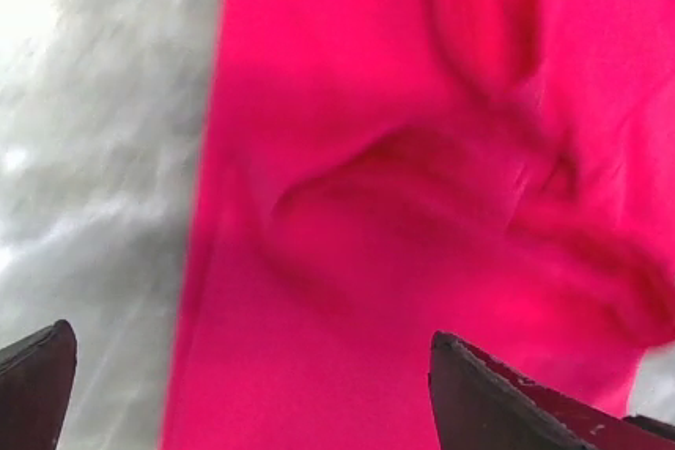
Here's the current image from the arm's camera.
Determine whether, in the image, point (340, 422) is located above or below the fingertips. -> below
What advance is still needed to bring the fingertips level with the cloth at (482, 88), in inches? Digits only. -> 4.4
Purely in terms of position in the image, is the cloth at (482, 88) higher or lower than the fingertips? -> higher
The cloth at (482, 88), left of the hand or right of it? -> right
